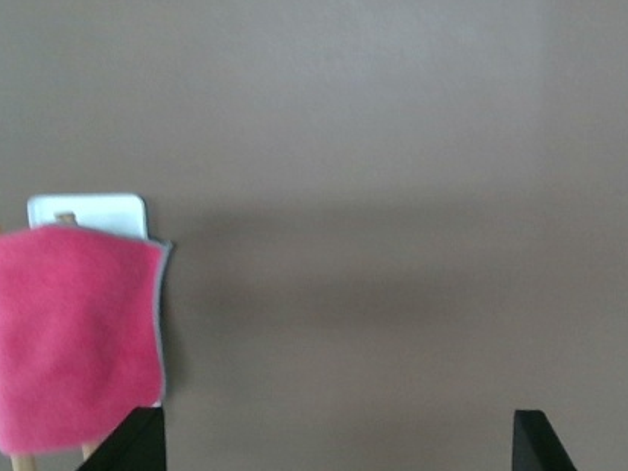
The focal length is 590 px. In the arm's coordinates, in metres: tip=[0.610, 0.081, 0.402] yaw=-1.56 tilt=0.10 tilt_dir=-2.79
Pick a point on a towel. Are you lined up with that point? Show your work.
Towel: at (67, 339)
Spot straight below the gripper: (355, 186)
Gap right in the image ~ -0.231 m
Gap up in the image ~ -0.099 m
Image right, in the arm's axes = (cos(yaw), sin(yaw)) = (cos(-1.56), sin(-1.56)) = (0.011, -1.000)
Image up, in the arm's axes = (-sin(yaw), cos(yaw)) = (1.000, 0.011)
Move = gap right * image right + gap up * image up = -0.231 * (0.011, -1.000) + (-0.099) * (1.000, 0.011) = (-0.102, 0.230) m
Target = tip + move = (0.610, 0.081) + (-0.102, 0.230) = (0.508, 0.311) m
Distance to move = sqrt((-0.102)**2 + 0.230**2) = 0.252 m
Lined up (within 0.02 m)? 0.252 >= 0.02, so no
